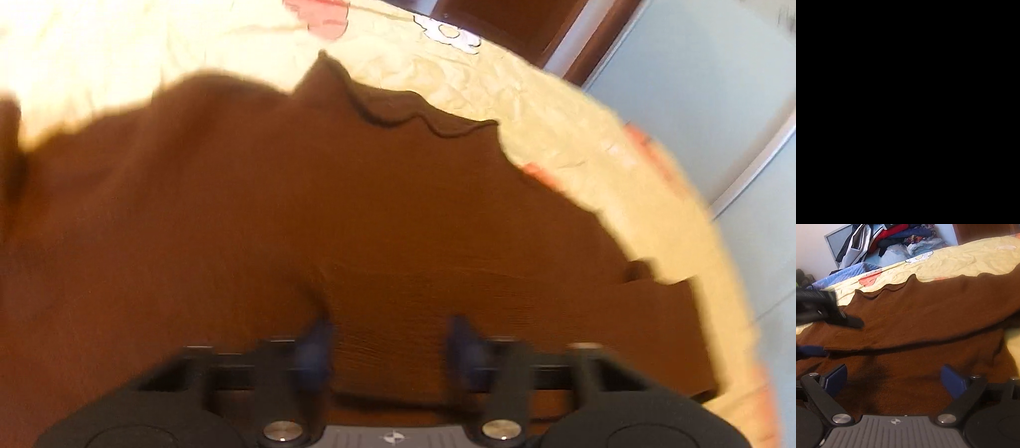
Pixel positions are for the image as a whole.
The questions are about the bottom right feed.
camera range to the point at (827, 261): 2.392 metres
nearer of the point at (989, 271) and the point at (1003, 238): the point at (989, 271)
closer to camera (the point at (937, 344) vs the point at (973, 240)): the point at (937, 344)
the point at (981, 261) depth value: 0.366 metres
